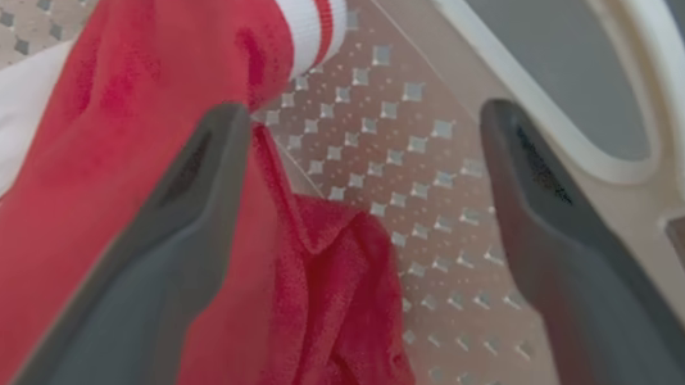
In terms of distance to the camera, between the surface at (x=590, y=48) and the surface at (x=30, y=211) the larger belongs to the surface at (x=590, y=48).
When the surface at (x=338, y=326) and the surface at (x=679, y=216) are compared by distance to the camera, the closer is the surface at (x=679, y=216).
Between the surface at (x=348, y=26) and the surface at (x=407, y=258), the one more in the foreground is the surface at (x=348, y=26).
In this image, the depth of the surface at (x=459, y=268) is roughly 18.6 centimeters.
